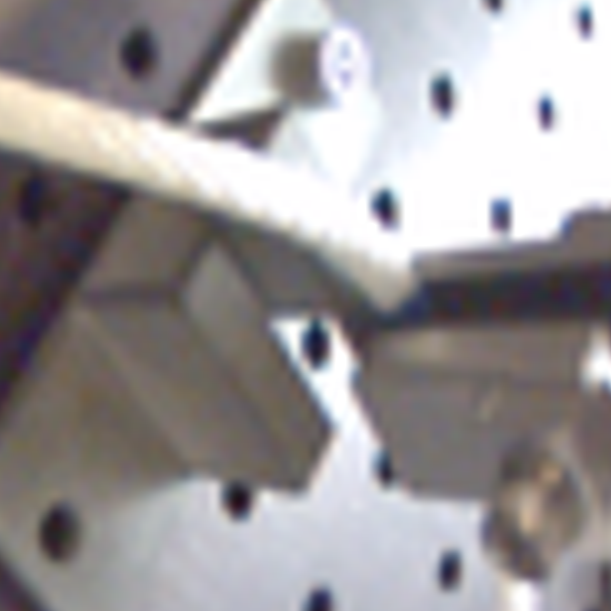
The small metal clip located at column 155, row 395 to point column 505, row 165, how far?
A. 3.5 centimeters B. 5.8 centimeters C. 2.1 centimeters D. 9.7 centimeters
D
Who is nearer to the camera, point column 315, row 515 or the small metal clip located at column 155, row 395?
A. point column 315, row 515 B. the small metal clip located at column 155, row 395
B
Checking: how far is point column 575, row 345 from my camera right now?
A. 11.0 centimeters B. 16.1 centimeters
A
